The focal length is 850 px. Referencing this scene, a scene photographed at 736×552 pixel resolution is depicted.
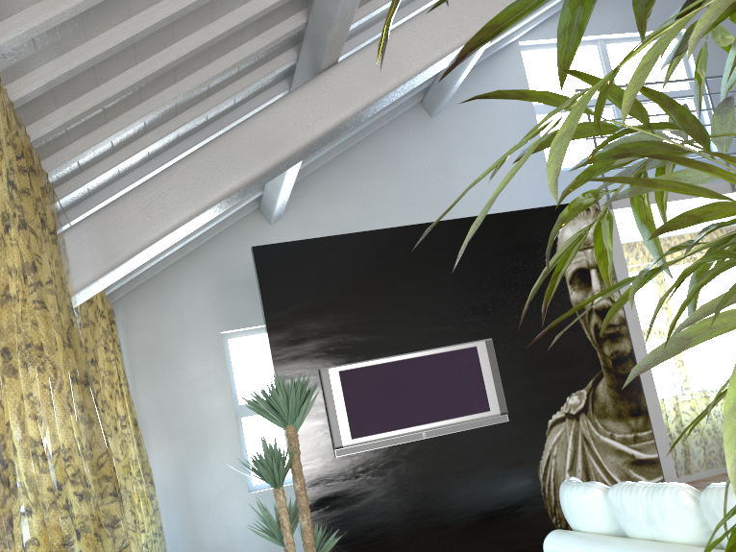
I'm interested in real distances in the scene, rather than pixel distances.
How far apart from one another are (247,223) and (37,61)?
4598mm

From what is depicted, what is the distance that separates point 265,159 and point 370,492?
2.61 m

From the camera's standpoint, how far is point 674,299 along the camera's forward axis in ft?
45.8

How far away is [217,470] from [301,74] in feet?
12.5

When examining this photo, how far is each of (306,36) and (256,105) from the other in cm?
77

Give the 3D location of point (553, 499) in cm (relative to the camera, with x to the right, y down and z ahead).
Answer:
(140, 169, 631)

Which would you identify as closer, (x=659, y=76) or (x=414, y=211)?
(x=414, y=211)

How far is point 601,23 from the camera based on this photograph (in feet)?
30.5

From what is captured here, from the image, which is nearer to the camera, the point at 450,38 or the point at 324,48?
the point at 324,48

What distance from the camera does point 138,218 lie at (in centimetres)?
455

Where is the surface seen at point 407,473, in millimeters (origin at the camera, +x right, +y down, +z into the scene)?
(289, 1438, 6136)

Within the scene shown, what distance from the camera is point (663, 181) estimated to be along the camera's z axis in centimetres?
76

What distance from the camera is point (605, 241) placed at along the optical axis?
108 cm

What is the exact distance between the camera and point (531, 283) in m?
6.65

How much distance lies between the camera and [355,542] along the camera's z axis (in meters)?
5.95

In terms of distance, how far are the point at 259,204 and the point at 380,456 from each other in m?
2.93

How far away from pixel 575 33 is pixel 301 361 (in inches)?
211

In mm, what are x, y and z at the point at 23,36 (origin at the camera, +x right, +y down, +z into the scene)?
(-1216, -844, 3108)

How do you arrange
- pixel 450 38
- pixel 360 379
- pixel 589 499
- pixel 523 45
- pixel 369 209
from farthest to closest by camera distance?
pixel 523 45
pixel 369 209
pixel 360 379
pixel 450 38
pixel 589 499

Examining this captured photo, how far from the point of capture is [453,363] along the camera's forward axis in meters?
6.33

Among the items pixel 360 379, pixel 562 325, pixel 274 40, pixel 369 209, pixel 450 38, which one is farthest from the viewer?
pixel 369 209

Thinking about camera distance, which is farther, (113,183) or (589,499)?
(113,183)

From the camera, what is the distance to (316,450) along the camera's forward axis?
604 cm
